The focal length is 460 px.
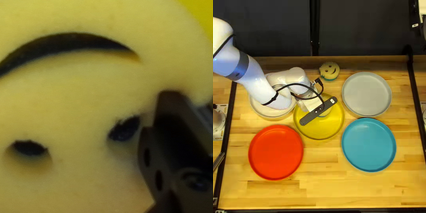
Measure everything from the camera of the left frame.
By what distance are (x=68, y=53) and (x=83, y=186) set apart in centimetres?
5.0

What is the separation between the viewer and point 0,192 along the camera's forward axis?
16.6 cm

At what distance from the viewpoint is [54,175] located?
165 mm

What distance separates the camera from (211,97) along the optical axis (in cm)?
15.3

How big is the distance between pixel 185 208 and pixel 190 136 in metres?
0.030

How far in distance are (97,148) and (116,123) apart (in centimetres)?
1.1

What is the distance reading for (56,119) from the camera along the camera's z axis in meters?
0.156

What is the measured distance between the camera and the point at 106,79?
0.151m

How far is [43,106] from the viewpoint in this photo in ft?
0.502

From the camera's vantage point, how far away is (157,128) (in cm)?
15.0

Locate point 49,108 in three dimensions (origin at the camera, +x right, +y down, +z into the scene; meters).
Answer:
(-0.019, 0.000, 0.153)

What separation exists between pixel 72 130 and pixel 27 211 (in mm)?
39

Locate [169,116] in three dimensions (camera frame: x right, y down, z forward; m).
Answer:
(0.018, 0.003, 0.148)

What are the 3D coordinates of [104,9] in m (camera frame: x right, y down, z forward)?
(-0.001, -0.029, 0.142)

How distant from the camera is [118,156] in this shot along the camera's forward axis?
16.5 centimetres

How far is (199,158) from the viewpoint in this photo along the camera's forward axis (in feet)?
0.418
